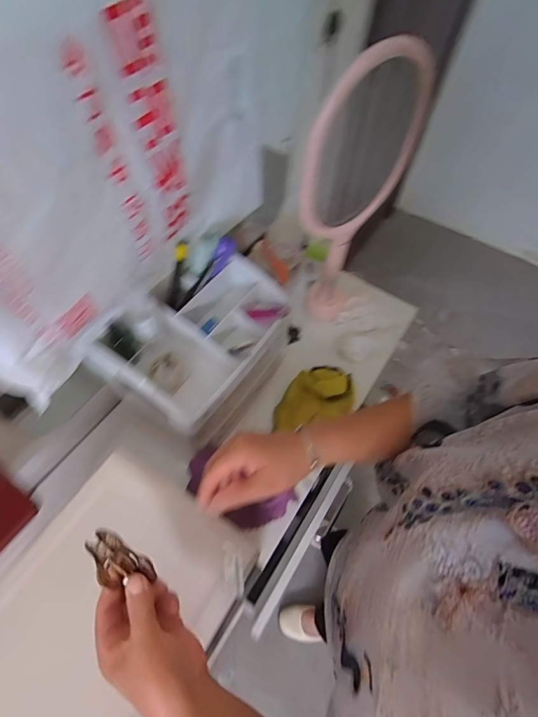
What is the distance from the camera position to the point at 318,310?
0.80 meters

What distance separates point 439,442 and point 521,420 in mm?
98

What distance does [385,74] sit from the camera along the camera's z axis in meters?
0.49

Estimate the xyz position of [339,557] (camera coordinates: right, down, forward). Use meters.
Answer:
(0.100, 0.283, 0.513)

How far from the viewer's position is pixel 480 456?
0.923 feet

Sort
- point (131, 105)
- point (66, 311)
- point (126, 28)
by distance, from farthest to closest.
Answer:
point (66, 311) → point (131, 105) → point (126, 28)

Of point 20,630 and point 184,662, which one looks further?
point 20,630

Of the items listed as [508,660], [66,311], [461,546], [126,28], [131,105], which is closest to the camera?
[508,660]

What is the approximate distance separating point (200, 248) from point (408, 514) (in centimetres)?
47.4

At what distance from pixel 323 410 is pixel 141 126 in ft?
1.70

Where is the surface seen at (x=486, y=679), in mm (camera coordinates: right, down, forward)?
(124, 182, 205)

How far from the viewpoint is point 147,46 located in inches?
14.47

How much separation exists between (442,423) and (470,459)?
4.40 inches

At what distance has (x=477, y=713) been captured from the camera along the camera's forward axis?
20.0 centimetres

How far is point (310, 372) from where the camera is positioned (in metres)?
0.72

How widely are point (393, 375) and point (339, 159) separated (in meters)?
1.10

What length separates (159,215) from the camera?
1.599 ft

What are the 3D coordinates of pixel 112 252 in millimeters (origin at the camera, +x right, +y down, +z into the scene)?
(-194, -131, 448)

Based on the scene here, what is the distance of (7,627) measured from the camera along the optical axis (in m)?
0.42

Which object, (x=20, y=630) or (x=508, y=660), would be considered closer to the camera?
(x=508, y=660)

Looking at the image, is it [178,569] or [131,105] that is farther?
[178,569]

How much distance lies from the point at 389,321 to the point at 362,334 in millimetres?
76

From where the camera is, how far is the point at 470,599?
0.24 metres
